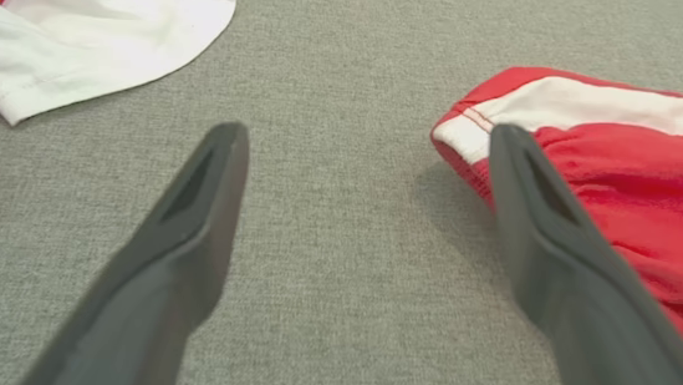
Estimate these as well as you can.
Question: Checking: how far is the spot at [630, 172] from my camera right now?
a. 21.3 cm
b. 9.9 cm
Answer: a. 21.3 cm

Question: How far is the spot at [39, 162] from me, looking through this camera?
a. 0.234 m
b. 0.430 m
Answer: a. 0.234 m

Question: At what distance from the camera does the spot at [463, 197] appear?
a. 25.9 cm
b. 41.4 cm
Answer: a. 25.9 cm

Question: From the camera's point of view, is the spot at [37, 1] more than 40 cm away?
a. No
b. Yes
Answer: a. No

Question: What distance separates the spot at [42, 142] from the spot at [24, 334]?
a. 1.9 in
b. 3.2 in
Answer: b. 3.2 in

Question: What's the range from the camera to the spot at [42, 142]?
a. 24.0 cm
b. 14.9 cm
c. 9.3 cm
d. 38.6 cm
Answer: a. 24.0 cm

